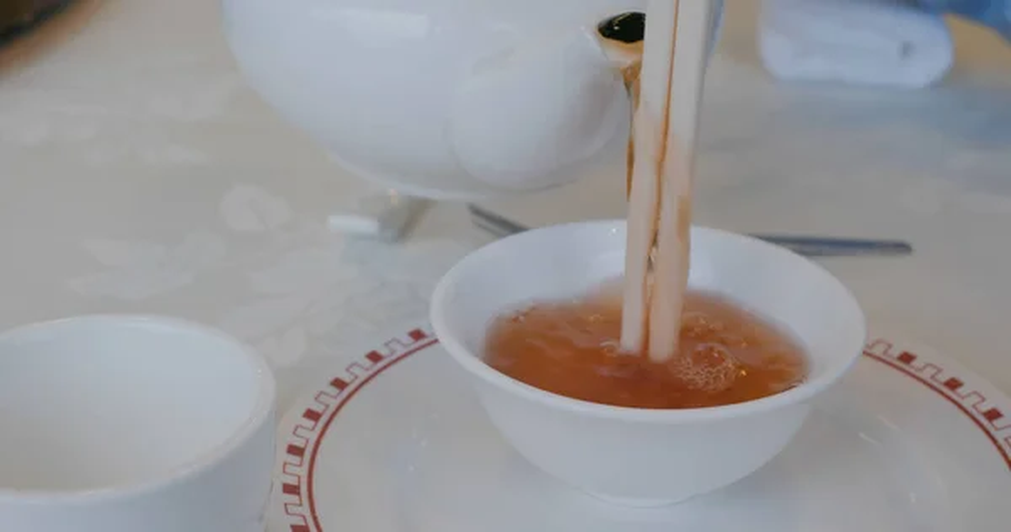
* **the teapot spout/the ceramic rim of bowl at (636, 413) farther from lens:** The teapot spout
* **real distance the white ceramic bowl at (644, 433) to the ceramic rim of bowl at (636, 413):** 0.007 m
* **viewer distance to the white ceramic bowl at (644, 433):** 0.422 m
